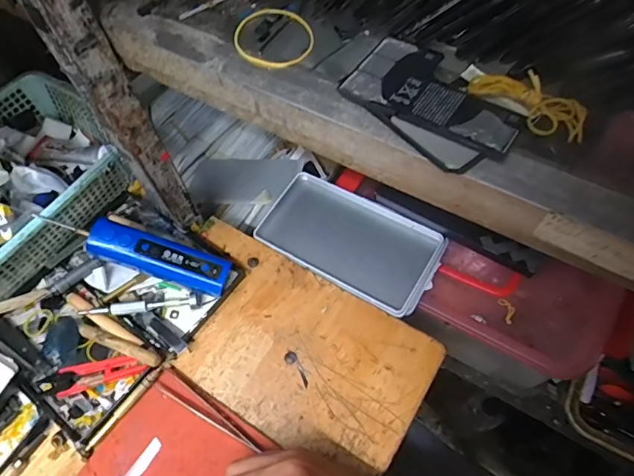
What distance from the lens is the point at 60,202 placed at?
1.427 ft

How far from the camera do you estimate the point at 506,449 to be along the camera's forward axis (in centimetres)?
84.5

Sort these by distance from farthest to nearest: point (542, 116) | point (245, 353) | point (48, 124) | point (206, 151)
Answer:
point (206, 151) → point (48, 124) → point (245, 353) → point (542, 116)

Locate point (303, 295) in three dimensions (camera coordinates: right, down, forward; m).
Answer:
(-0.013, 0.055, 0.442)

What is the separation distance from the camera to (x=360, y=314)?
0.426 meters

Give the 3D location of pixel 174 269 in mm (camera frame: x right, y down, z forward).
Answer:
(-131, 29, 419)

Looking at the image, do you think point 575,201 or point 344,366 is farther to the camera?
point 344,366

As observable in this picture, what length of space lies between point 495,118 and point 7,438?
0.456 meters

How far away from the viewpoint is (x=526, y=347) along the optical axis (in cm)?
41.6

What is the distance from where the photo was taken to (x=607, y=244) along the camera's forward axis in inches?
8.12

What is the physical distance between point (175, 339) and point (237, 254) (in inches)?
4.20

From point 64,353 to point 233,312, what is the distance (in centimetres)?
16.0

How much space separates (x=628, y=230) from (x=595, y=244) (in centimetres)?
1.4

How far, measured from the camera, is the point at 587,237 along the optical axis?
21.0 cm

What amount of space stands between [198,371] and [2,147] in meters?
0.307

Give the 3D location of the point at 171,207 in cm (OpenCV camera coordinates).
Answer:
(-14.6, -3.0, 45.9)

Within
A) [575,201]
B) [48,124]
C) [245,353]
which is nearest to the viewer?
[575,201]

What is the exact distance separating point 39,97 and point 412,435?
22.15 inches

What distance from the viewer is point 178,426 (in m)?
0.384

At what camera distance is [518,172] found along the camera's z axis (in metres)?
0.223

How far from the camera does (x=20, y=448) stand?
39.0 cm

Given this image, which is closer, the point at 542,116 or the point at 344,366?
the point at 542,116

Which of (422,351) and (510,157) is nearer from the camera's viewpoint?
(510,157)
